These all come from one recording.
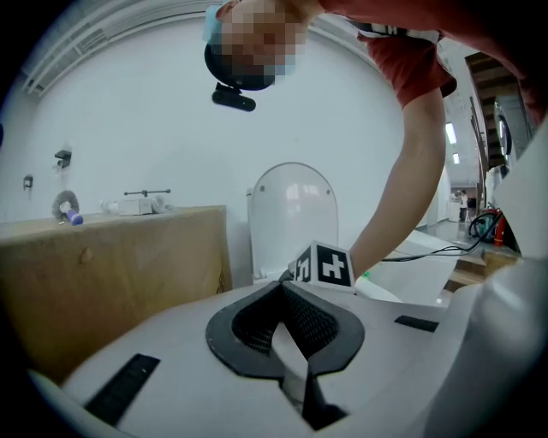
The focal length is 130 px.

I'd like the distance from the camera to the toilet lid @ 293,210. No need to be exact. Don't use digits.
Nineteen inches
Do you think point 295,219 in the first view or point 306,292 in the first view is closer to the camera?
Point 306,292 in the first view
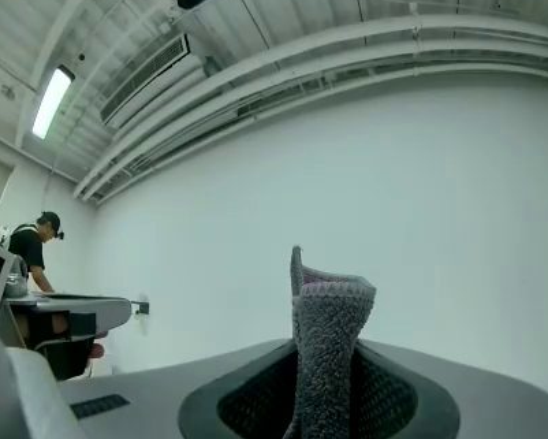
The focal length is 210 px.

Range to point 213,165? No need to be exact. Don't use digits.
Seventy-two inches
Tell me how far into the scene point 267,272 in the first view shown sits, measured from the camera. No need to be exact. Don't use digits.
Seventeen inches
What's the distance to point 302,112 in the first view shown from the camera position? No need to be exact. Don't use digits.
Twenty-seven inches
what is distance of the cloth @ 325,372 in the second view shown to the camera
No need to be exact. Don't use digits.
Three inches
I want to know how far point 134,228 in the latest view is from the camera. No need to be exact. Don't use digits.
Eighty-five inches
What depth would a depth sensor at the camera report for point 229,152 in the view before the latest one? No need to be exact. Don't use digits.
Twenty-three inches
